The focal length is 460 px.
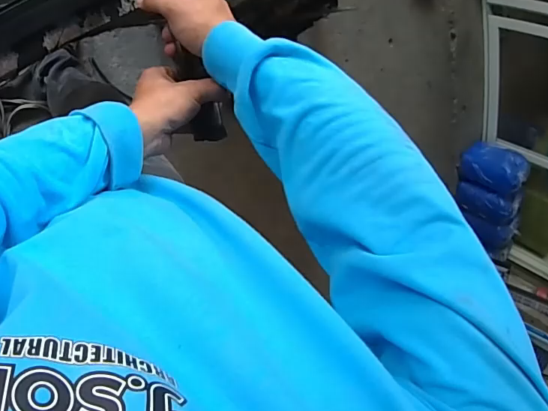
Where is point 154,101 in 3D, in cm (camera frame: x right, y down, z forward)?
(-10.6, -9.5, 40.3)

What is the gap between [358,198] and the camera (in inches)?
13.06

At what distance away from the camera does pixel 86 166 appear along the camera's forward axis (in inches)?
13.29

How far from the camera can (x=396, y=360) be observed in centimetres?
28.3

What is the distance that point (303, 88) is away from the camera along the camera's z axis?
0.370 m

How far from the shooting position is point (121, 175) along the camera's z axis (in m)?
0.376

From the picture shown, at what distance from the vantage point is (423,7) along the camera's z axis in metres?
2.220

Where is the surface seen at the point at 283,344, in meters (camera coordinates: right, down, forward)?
(0.007, 0.071, 0.233)

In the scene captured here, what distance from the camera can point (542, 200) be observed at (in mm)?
2930

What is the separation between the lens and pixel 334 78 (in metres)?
0.379

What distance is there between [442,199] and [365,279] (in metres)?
0.079

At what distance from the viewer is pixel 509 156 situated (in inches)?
108.14

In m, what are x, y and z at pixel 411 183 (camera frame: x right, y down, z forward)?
(0.098, -0.015, 0.319)
